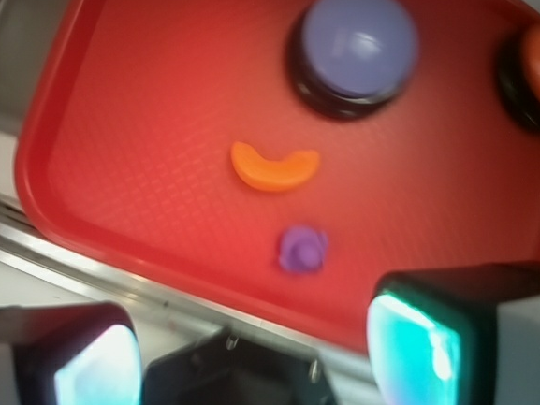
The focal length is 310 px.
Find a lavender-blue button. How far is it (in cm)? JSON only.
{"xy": [358, 33], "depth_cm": 18.5}
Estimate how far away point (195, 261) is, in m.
0.221
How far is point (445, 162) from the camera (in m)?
0.222
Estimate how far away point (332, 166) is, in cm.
22.0
